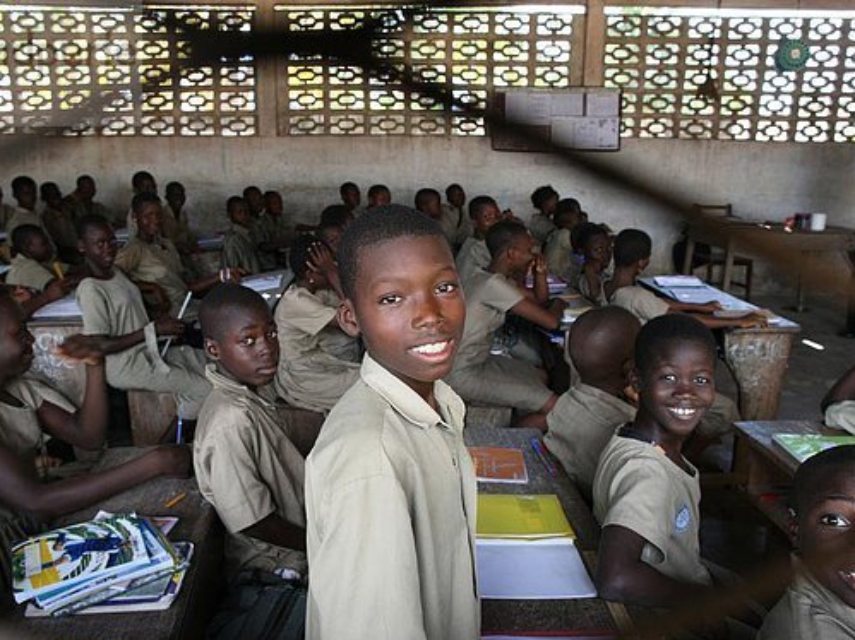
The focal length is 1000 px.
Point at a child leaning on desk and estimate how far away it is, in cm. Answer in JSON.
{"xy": [662, 486], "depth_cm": 176.8}
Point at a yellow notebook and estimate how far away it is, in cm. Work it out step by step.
Location: (521, 517)
Endpoints: (477, 514), (568, 521)
Span in pixels = √((568 - 477)² + (521 - 514)²) = 91 px
True span ≈ 17.5 cm
Distance from the camera = focal length × true span / span in pixels = 1000 × 17.5 / 91 = 192.3 cm
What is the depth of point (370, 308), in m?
1.406
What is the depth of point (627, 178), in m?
0.831
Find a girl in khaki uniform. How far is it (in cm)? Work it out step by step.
Location: (11, 440)
Endpoints: (7, 290), (11, 604)
Span in pixels = √((11 - 7)² + (604 - 290)²) = 314 px
True span ≈ 63.0 cm
Distance from the camera = focal length × true span / span in pixels = 1000 × 63.0 / 314 = 200.6 cm
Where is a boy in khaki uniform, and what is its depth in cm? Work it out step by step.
Location: (249, 438)
Endpoints: (225, 284), (269, 572)
Span in pixels = √((269 - 225)² + (572 - 284)²) = 291 px
True span ≈ 58.6 cm
Distance from the camera = focal length × true span / span in pixels = 1000 × 58.6 / 291 = 201.4 cm
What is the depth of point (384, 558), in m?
1.278
